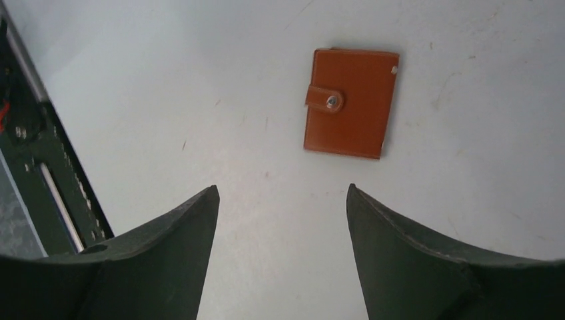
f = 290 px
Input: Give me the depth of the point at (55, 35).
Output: 0.415 metres.
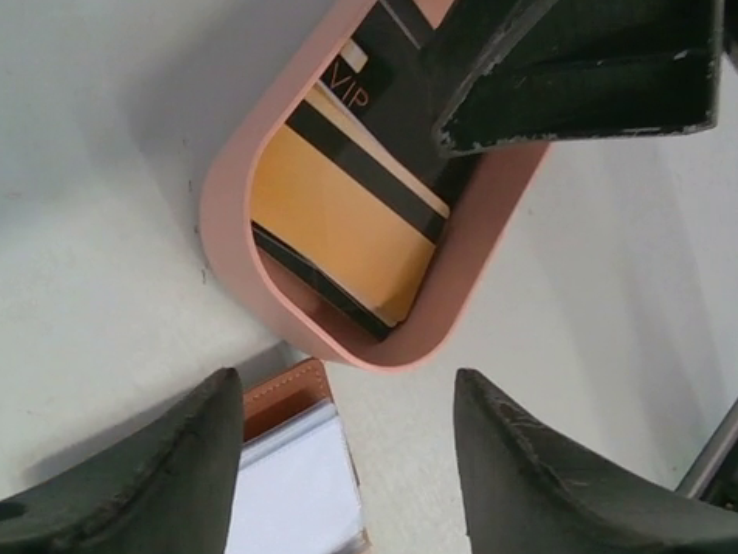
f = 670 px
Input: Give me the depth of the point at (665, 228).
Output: 0.424 metres.
